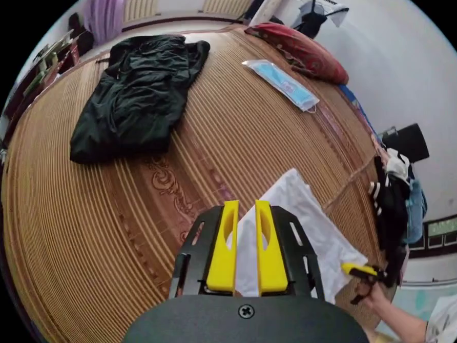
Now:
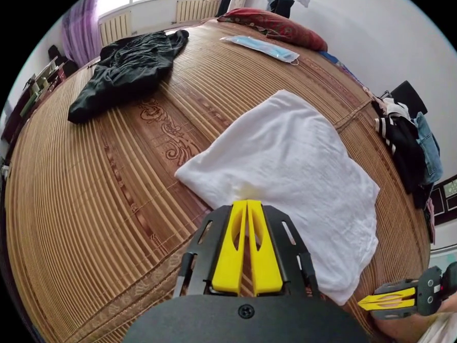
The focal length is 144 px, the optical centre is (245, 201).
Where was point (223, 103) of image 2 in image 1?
[233, 179]
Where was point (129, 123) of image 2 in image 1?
[141, 190]
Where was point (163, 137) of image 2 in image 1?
[176, 217]
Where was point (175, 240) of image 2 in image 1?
hidden
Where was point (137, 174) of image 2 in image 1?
[157, 253]
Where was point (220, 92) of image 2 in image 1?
[232, 162]
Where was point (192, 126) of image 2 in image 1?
[203, 209]
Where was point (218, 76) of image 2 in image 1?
[233, 133]
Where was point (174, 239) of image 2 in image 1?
hidden
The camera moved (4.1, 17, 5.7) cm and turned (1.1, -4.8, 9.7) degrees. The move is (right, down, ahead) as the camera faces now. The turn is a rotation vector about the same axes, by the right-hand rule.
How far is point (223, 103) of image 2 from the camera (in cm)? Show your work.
In image 1: (233, 179)
Lens distortion: too large to triangulate
Estimated depth: about 26.5 cm
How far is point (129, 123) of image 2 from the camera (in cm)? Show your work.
In image 1: (141, 190)
Lens distortion: too large to triangulate
Estimated depth: about 20.6 cm
